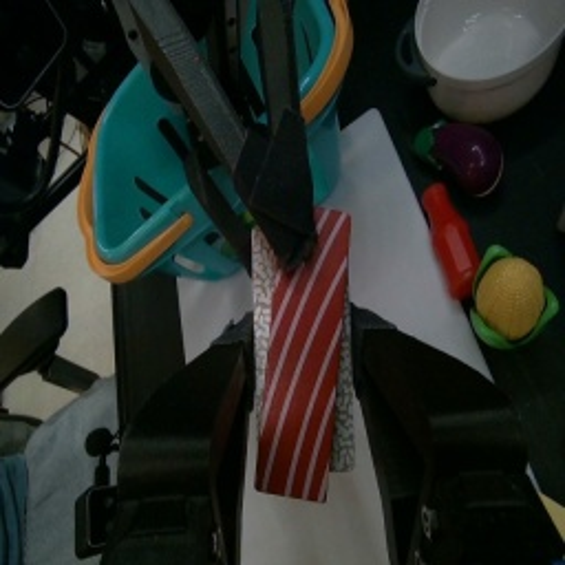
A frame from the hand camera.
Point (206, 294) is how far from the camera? 0.413 m
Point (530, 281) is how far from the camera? 0.209 m
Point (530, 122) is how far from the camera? 0.297 m
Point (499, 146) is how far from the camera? 0.280 m
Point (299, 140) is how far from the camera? 0.112 m
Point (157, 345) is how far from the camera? 0.433 m
